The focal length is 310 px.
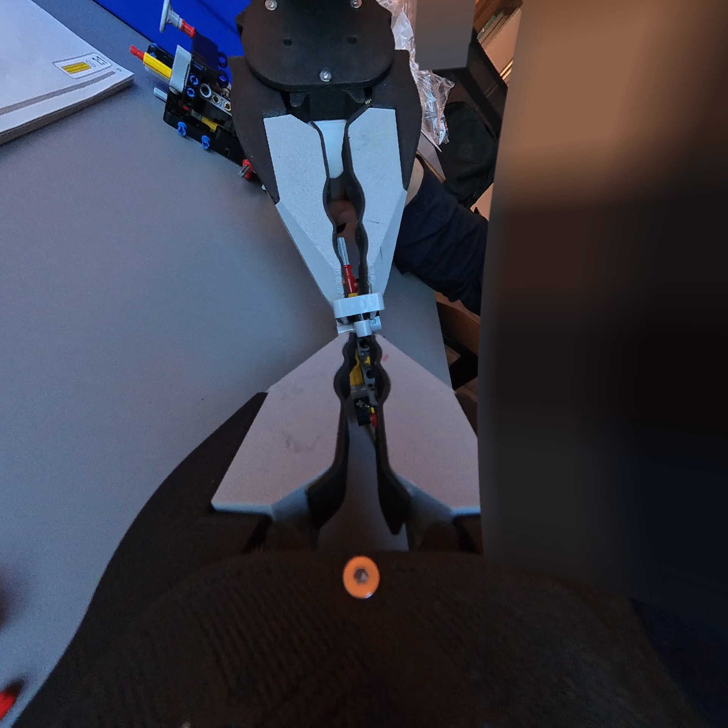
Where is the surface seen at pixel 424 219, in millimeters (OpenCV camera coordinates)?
(64, -151, 320)

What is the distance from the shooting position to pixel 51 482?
98 millimetres

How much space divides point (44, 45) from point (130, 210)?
4.67 inches

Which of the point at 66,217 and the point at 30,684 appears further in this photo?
the point at 66,217

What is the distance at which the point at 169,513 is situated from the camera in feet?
0.205

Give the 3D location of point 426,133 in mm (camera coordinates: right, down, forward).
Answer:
(136, -504, 668)

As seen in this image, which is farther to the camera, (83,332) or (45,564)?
(83,332)

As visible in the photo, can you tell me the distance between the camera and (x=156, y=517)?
0.062m

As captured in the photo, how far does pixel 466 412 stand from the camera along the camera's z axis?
8.9 centimetres

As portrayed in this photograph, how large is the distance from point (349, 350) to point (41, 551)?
0.366ft

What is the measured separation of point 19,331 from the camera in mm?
111

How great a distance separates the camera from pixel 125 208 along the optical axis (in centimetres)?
16.5

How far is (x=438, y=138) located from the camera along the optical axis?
701mm

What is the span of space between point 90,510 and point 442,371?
0.282 m

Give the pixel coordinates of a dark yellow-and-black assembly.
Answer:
[364,374]

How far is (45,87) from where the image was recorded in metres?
0.164

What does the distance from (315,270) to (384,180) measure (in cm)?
5.5

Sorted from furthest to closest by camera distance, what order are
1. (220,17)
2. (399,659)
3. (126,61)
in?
1. (220,17)
2. (126,61)
3. (399,659)
